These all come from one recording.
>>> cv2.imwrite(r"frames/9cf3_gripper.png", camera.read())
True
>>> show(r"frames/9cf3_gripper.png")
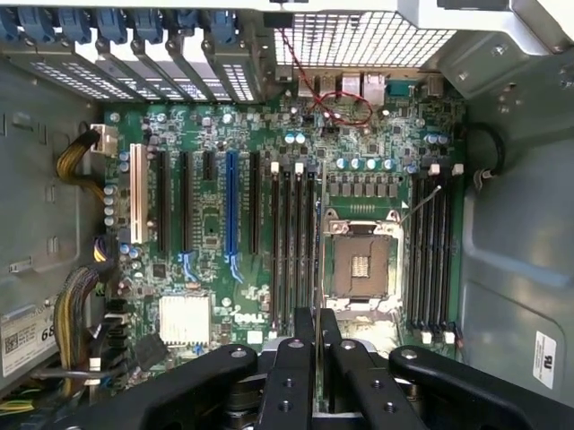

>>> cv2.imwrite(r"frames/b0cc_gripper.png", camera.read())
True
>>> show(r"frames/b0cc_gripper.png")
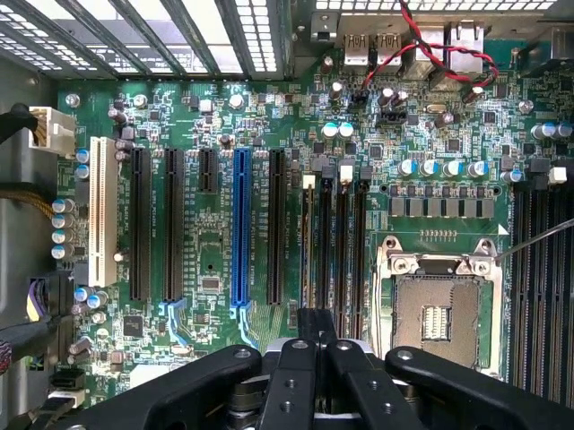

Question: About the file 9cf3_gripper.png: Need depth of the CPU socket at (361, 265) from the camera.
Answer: 318 millimeters

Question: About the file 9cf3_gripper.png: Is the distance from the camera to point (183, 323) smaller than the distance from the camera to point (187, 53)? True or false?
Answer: false

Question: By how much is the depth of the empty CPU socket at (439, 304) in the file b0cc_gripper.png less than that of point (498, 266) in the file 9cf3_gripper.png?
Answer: 57 millimeters

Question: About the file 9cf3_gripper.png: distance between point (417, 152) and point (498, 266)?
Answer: 116 millimeters

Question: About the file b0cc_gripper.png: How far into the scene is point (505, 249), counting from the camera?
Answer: 207 millimeters

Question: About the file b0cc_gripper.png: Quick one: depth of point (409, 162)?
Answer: 200 millimeters

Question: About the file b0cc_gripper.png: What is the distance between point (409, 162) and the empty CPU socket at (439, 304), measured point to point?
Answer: 86 millimeters

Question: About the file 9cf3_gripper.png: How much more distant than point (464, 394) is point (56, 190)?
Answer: 176 millimeters

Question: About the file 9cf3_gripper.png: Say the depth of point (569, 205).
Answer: 189 millimeters

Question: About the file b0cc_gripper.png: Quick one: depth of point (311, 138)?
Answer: 210 millimeters

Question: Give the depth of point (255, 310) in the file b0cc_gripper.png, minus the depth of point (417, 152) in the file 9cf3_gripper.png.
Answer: -100 millimeters

